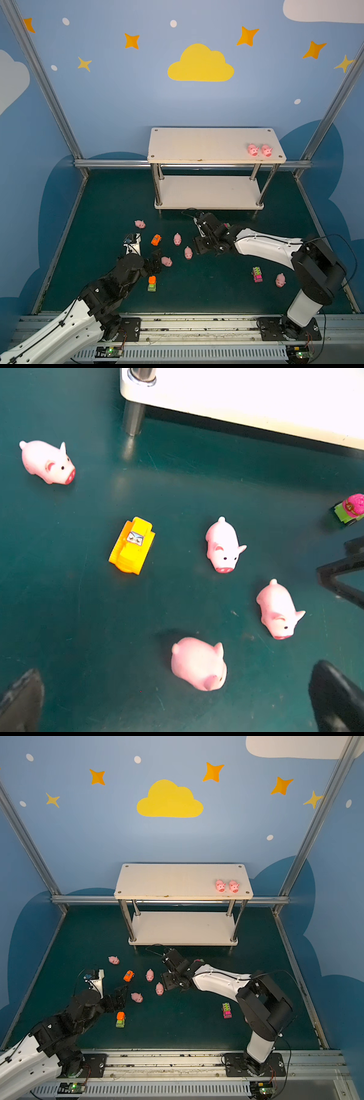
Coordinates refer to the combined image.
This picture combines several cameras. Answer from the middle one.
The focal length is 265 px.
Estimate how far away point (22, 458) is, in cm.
24.2
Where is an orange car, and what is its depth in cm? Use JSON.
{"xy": [132, 545], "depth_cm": 22.4}
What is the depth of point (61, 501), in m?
0.249
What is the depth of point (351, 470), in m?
0.432
